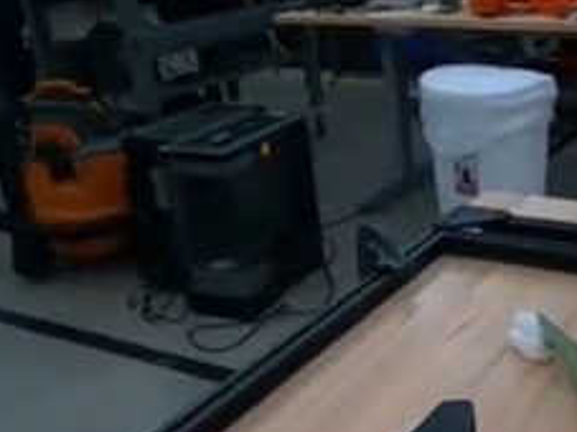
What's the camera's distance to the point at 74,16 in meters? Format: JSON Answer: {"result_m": 3.93}
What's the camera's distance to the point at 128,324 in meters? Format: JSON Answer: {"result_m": 2.68}
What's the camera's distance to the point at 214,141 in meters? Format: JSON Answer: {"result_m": 2.56}
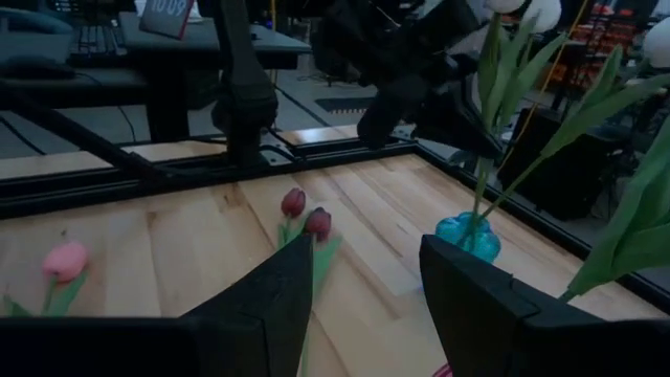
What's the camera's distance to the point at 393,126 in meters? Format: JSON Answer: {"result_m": 0.27}
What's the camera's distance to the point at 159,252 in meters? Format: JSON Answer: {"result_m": 0.40}
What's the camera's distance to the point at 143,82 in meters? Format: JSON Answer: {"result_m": 0.77}
